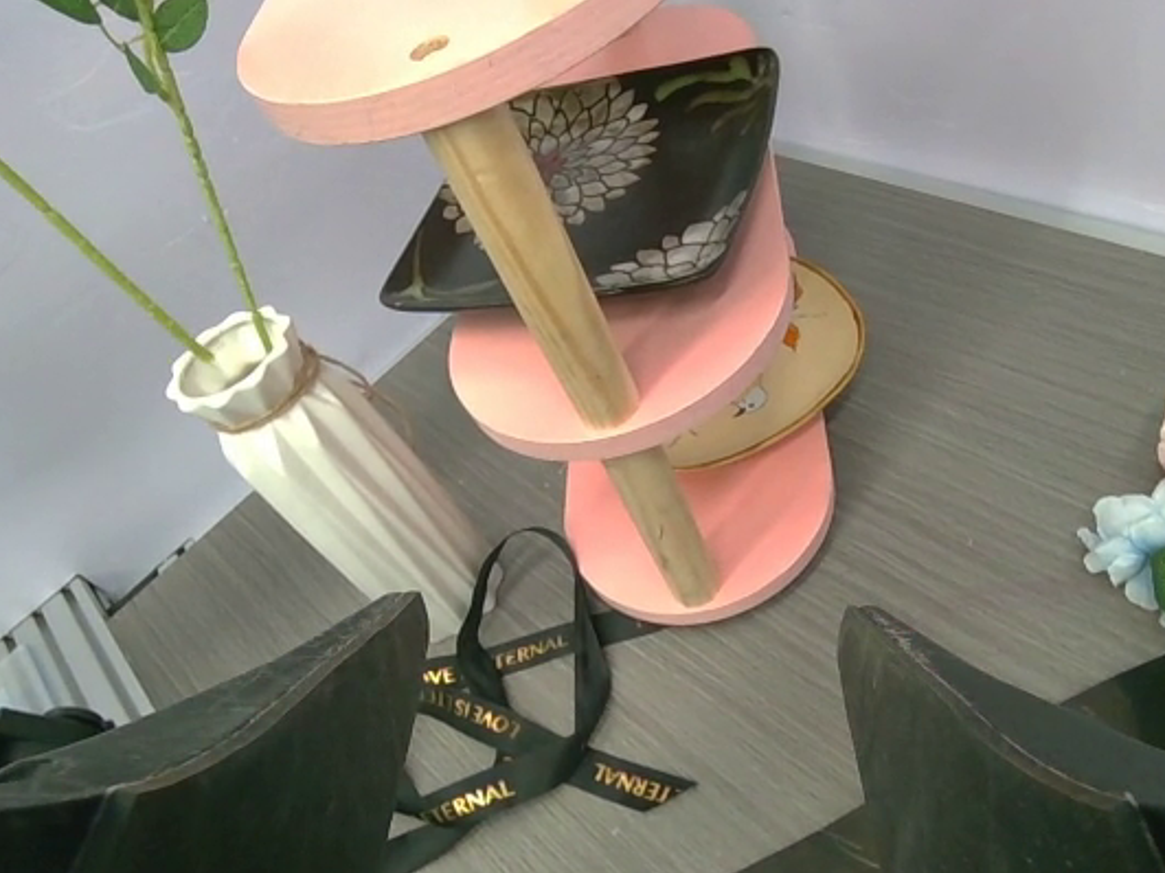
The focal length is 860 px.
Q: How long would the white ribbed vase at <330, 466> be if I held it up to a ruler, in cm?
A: That's around 22.1 centimetres.
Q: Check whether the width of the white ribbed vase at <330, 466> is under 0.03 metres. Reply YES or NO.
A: NO
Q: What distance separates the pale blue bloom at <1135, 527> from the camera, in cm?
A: That's 44.1 centimetres.
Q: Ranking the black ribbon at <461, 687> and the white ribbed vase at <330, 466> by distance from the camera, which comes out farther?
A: I think the black ribbon.
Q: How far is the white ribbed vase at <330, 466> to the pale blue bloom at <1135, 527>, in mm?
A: The distance is about 421 millimetres.
